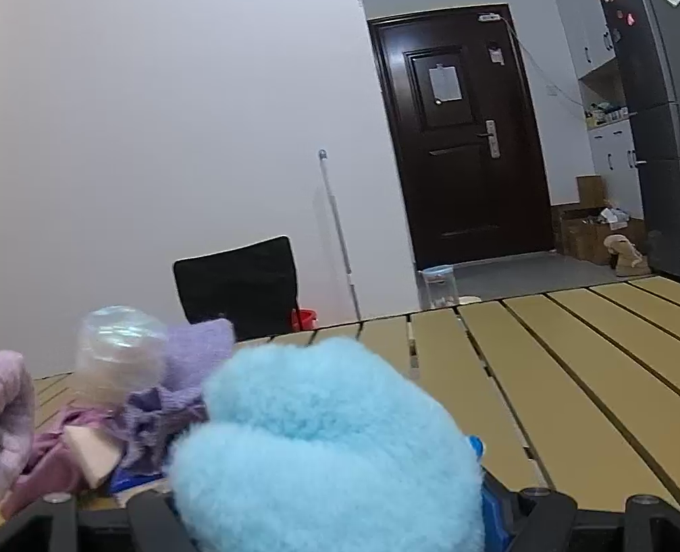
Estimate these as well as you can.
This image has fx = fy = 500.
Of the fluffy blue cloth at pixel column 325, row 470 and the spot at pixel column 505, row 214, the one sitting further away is the spot at pixel column 505, row 214.
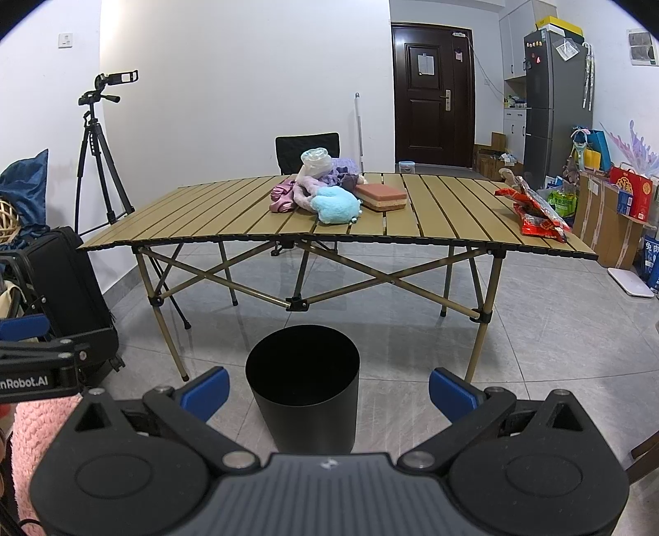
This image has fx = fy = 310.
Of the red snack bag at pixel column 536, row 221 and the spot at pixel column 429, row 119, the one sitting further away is the spot at pixel column 429, row 119.
